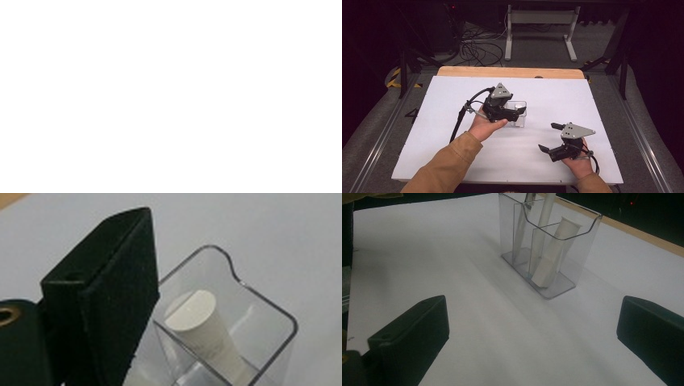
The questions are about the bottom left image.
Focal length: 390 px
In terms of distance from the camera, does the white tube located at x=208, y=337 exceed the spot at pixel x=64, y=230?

nope

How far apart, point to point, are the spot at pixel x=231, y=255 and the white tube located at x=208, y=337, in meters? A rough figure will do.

approx. 0.12 meters

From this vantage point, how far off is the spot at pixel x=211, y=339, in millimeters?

approx. 215 millimeters

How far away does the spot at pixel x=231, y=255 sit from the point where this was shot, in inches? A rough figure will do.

approx. 13 inches

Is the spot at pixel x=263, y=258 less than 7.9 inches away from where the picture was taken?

nope

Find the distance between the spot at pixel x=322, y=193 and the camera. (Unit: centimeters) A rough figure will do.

approx. 34 centimeters

